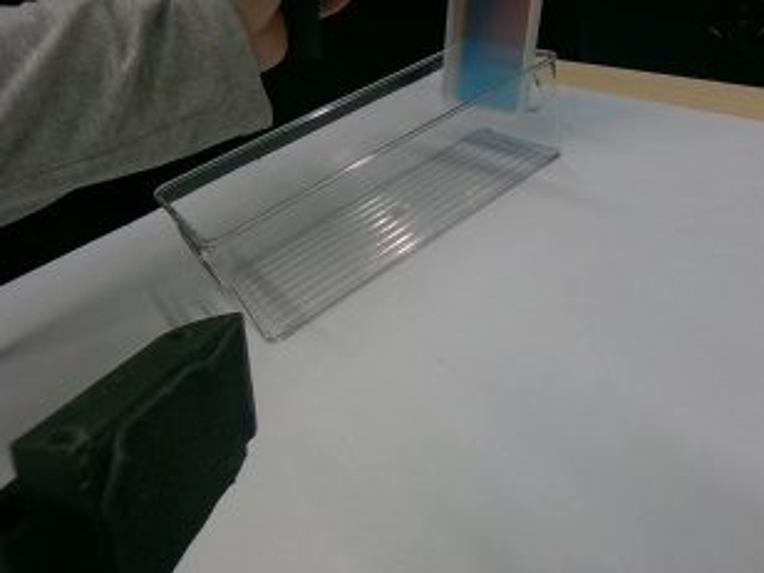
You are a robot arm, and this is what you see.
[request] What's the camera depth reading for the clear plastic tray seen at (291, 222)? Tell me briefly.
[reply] That's 0.40 metres.
